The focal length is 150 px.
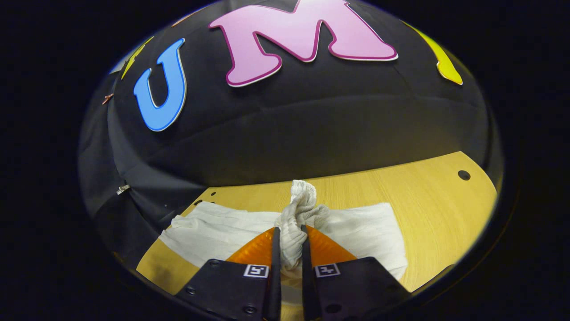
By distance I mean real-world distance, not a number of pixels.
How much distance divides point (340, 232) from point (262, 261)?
0.187 metres

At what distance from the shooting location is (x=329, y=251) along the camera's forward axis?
0.082 metres

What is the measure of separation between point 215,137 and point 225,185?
277 mm

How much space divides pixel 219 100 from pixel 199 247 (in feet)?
1.399

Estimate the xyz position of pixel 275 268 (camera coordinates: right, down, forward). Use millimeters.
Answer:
(-6, 71, 64)

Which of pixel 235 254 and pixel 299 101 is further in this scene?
pixel 299 101

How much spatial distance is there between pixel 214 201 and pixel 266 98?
18.26 inches

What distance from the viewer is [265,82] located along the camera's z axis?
0.769ft

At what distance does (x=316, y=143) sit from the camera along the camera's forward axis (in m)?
0.328

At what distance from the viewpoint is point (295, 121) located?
0.292 meters

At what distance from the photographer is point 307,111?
0.892 feet

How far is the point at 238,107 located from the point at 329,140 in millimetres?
222

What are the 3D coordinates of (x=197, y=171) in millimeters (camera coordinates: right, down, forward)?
(-352, 35, 489)

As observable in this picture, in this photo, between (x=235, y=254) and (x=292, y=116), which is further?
(x=292, y=116)

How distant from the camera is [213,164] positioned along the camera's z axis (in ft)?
1.434

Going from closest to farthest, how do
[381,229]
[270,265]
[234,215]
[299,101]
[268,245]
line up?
[270,265] < [268,245] < [381,229] < [299,101] < [234,215]

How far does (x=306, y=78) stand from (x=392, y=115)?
206 mm

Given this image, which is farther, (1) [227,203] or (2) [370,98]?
(1) [227,203]

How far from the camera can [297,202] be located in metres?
0.155

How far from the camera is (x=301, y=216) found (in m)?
0.148

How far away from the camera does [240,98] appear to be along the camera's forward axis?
0.263m

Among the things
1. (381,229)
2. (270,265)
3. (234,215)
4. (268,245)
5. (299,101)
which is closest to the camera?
(270,265)

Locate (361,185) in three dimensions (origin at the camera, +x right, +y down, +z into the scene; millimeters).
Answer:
(201, 65, 337)
